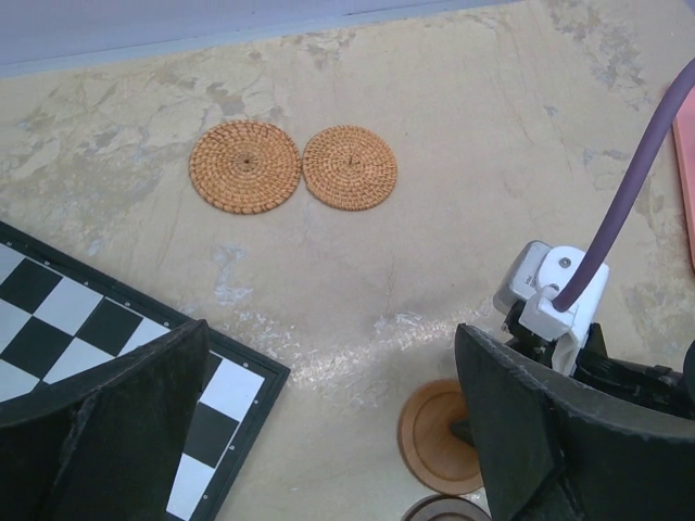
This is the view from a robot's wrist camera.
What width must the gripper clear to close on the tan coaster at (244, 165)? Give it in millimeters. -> About 105 mm.
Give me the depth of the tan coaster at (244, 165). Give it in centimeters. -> About 41.1 cm.
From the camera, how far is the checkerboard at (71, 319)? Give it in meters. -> About 0.321 m.
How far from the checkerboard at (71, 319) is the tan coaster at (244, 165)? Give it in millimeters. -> About 199 mm.
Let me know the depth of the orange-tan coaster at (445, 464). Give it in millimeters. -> About 340 mm.
